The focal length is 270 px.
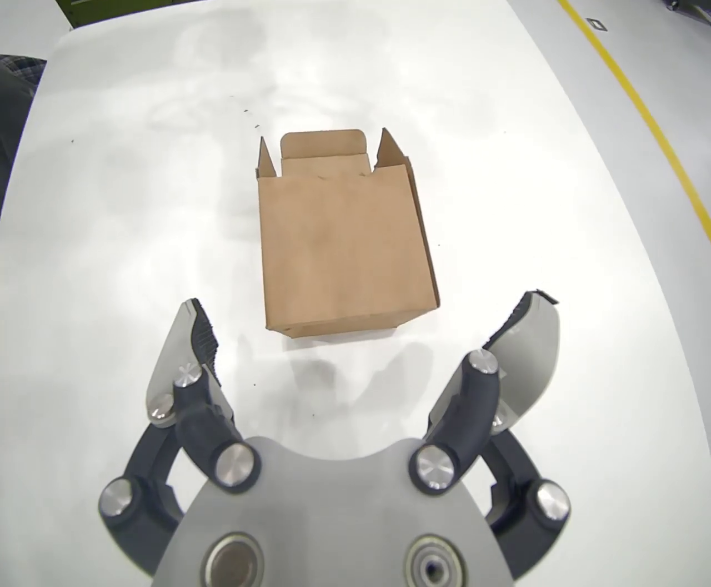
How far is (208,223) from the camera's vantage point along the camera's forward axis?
8.82 inches

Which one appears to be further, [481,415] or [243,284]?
[243,284]

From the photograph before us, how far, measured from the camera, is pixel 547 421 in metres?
0.186

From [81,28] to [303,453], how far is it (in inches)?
21.68

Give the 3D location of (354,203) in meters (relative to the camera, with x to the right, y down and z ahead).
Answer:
(0.005, -0.040, 0.134)

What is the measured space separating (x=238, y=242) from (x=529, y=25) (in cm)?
219.4

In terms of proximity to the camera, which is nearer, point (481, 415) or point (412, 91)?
point (481, 415)

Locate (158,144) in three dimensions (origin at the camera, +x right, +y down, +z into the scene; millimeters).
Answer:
(-175, -131, 245)

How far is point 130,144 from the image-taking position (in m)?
0.245

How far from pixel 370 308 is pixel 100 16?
0.937 meters

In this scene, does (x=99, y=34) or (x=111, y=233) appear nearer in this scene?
(x=111, y=233)

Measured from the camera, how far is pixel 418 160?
24.5 centimetres

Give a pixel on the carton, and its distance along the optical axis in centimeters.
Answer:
(339, 244), 12.8 centimeters

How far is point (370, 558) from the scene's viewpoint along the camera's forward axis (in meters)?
0.045

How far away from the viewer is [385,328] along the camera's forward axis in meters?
0.199

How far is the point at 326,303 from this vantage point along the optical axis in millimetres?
122

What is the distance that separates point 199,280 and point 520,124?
34.4 centimetres

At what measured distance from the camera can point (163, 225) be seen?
0.223 meters
